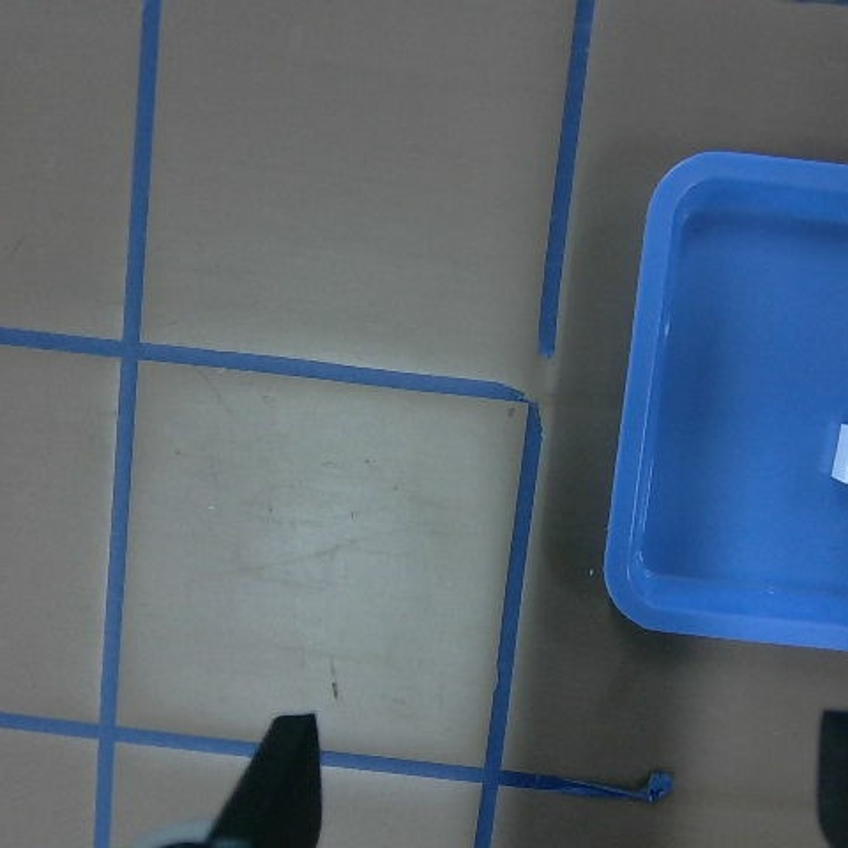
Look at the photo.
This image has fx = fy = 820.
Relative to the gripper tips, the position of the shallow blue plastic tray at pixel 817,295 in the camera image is higher.
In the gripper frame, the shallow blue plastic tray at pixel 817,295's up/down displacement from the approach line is 3.9 in up.
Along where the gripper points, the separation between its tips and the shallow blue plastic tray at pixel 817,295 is 12.7 in.
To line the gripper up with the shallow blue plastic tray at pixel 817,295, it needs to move 6.5 in right.
